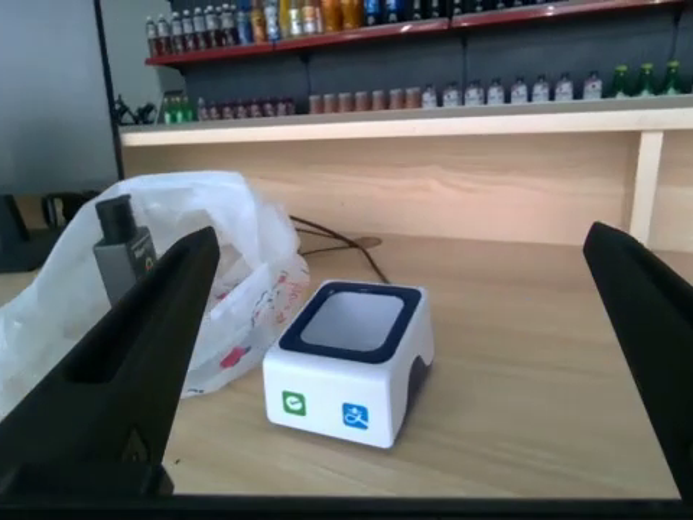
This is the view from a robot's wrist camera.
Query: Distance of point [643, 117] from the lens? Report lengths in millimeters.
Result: 412 mm
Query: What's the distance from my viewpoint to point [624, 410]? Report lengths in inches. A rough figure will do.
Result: 12 in
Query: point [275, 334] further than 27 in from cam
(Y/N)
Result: N
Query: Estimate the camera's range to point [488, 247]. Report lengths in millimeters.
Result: 606 mm
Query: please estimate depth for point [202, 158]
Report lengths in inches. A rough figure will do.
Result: 31 in
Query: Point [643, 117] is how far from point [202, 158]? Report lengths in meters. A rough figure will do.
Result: 0.63 m
